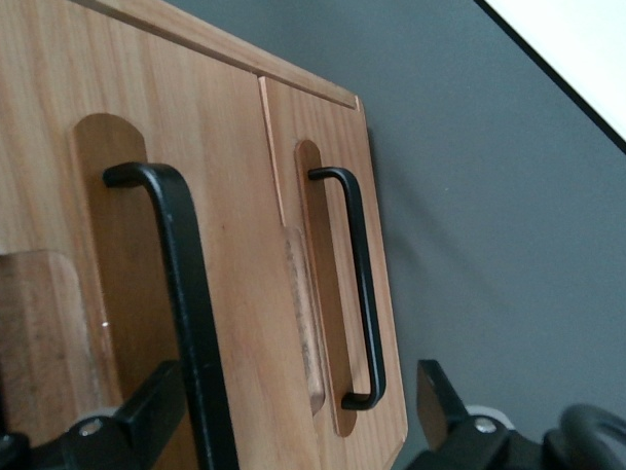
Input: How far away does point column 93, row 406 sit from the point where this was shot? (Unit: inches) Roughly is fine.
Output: The depth of point column 93, row 406 is 5 inches.
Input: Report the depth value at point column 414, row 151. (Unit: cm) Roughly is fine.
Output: In camera coordinates, point column 414, row 151 has a depth of 37 centimetres.
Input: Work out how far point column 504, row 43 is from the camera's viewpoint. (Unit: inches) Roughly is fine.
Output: The camera is separated from point column 504, row 43 by 13 inches.
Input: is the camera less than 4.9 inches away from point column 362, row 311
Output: No.
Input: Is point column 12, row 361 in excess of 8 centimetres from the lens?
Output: Yes.
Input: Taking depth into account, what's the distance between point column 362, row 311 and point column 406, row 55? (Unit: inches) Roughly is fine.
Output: The straight-line distance between point column 362, row 311 and point column 406, row 55 is 9 inches.
